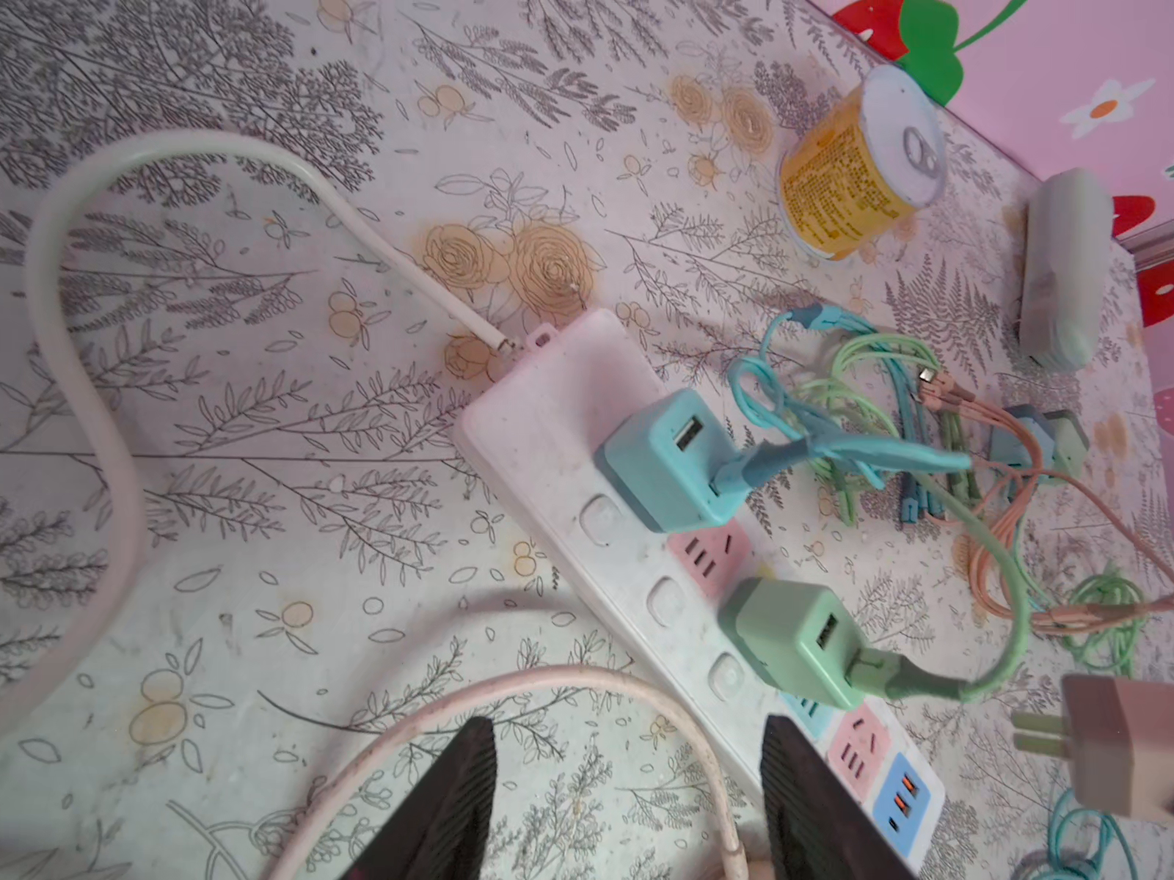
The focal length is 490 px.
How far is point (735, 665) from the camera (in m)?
0.208
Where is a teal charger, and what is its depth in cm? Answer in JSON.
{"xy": [664, 457], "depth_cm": 15.4}
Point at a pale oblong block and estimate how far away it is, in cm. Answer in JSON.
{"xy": [1060, 266], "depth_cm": 41.0}
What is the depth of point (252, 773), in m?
0.155
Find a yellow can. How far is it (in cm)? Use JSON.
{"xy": [855, 174], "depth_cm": 26.4}
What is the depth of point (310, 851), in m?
0.153
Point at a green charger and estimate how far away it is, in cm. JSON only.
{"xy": [794, 640], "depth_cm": 17.2}
